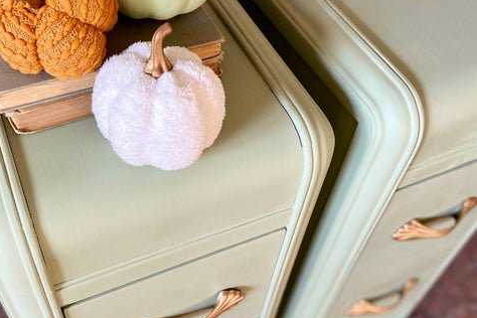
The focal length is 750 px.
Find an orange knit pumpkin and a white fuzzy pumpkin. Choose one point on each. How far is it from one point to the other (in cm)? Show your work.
Orange knit pumpkin: at (58, 16), depth ~ 55.5 cm
White fuzzy pumpkin: at (158, 105), depth ~ 56.1 cm
Offset across the image ~ 9.8 cm
Depth offset = 56.1 - 55.5 = 0.6 cm
Straight-line distance = sqrt(offset across the image**2 + depth offset**2) = sqrt(9.8**2 + 0.6**2) = 9.8 cm
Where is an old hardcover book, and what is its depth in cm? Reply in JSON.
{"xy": [48, 87], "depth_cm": 58.8}
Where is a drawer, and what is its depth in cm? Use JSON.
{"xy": [173, 308], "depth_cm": 73.2}
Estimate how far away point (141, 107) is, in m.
0.560
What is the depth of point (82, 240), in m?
0.586
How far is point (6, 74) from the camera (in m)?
0.582
